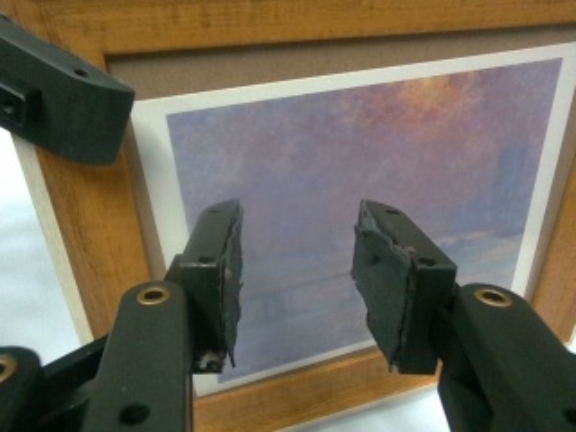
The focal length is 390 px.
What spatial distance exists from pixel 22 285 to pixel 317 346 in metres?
0.19

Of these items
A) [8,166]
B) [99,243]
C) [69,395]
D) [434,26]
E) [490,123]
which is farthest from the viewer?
[8,166]

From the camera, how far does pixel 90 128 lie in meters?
0.09

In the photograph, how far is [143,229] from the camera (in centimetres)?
10.7

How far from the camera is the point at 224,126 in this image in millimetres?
118

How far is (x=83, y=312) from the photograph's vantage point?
4.20 inches

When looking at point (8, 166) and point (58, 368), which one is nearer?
point (58, 368)

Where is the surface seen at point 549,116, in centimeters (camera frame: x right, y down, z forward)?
(10.5, -4.0, 16.4)

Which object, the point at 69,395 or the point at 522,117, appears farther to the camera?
the point at 522,117

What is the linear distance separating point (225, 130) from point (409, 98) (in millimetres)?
70

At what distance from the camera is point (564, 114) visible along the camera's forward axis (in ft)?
0.54

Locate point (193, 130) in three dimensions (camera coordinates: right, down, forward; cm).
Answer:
(-2.9, -2.6, 11.6)

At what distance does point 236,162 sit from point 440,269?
63 millimetres

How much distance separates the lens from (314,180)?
0.13 meters

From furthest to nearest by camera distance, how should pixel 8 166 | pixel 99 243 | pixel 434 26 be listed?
1. pixel 8 166
2. pixel 434 26
3. pixel 99 243

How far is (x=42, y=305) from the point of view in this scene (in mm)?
231

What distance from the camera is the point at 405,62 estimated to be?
0.14m

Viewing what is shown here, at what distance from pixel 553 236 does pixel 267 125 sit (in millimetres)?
153

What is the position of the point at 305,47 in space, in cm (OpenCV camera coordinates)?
(0.5, -5.2, 12.1)

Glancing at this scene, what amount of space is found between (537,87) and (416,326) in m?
0.13

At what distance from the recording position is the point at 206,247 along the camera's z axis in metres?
0.08

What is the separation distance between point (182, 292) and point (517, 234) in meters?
0.17
